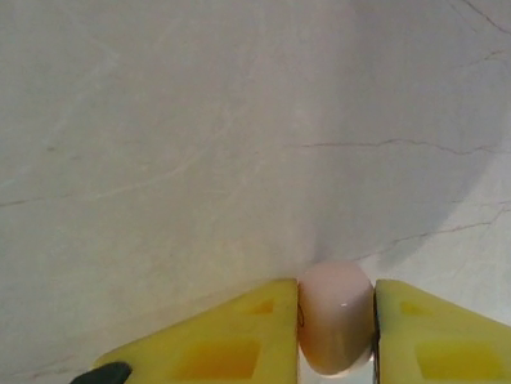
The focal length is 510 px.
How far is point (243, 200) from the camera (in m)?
0.087
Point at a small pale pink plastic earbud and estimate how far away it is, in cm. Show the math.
Position in the image: (336, 293)
Edges: (336, 262), (336, 375)
Span in the image = 375 - 262 = 113 px
Physical span ≈ 2.0 cm
Depth = focal length × physical span / span in the image = 510 × 2.0 / 113 = 9.0 cm
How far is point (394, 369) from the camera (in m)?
0.064
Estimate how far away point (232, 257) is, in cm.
8.9
